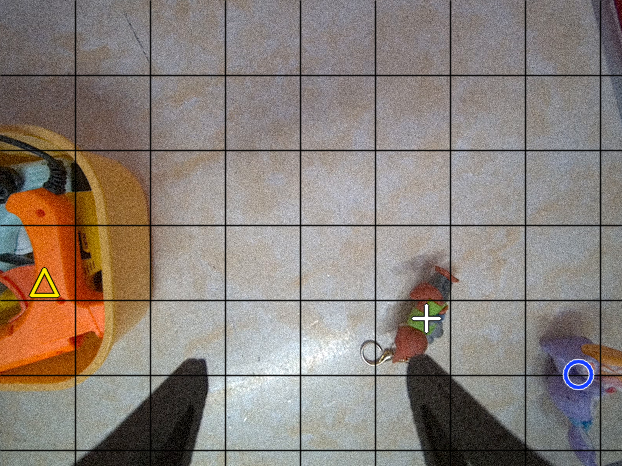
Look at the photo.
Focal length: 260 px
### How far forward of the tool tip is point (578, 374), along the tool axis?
7.9 centimeters

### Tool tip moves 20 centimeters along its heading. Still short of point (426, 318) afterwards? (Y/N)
N

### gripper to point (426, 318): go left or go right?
Right

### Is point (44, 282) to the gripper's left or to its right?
Left

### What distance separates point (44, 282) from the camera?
17.8 centimeters

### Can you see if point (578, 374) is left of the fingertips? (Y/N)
N

